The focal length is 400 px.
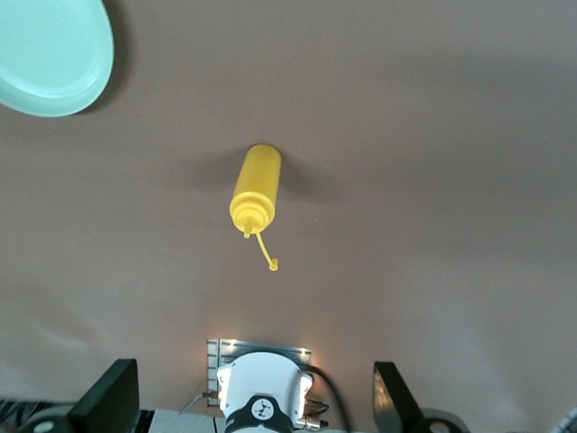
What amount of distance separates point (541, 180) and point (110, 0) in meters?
0.574

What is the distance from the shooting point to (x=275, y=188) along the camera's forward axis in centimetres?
46.2

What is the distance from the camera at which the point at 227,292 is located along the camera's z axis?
2.212ft

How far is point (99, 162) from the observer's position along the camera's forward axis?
0.553m

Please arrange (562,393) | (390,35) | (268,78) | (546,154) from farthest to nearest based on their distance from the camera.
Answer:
(562,393) → (546,154) → (268,78) → (390,35)

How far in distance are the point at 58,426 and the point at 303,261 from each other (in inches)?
20.90

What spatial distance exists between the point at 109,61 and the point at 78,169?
0.573 ft

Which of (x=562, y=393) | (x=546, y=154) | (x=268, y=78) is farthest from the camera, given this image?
(x=562, y=393)

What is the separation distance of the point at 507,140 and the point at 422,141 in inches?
4.20

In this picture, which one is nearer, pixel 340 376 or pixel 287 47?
pixel 287 47

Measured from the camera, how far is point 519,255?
1.982ft

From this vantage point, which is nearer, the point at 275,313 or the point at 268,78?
the point at 268,78

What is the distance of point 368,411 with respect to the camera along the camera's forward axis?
84.5cm

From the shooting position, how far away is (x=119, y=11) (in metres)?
0.450

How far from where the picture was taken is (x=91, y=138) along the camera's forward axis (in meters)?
0.534

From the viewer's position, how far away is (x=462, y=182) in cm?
54.1

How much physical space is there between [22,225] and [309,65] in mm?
501

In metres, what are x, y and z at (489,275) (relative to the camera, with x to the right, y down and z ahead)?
(0.316, 0.093, 0.628)

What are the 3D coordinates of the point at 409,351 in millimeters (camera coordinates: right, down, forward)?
(223, 249, 735)

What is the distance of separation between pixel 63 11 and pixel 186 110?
166mm

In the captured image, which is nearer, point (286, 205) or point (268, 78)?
point (268, 78)

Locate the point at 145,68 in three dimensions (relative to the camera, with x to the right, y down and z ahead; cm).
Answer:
(-17.1, -17.8, 48.2)

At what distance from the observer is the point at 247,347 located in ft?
2.457
